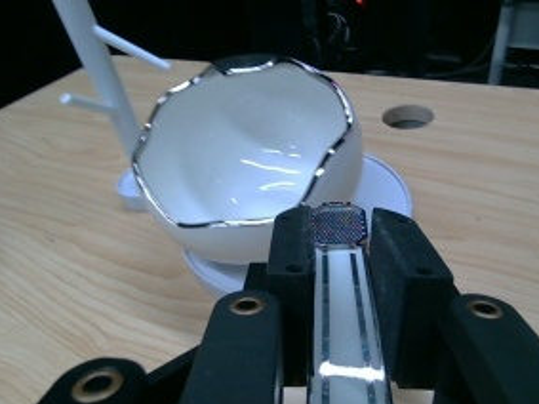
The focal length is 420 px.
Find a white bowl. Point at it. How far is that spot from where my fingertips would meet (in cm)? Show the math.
Where the fingertips would meet: at (340, 252), depth: about 11.2 cm
White bowl: at (248, 151), depth: about 30.7 cm
Forward = object depth - fingertip depth = 30.7 - 11.2 = 19.5 cm
Right of the fingertips: about -5.3 cm
Down from the fingertips: about -6.3 cm
Straight-line distance = sqrt(forward^2 + right^2 + down^2) = sqrt(19.5^2 + (-5.3)^2 + (-6.3)^2) = 21.2 cm
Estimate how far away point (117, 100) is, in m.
0.309
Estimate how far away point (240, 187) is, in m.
0.300
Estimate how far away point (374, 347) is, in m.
0.080
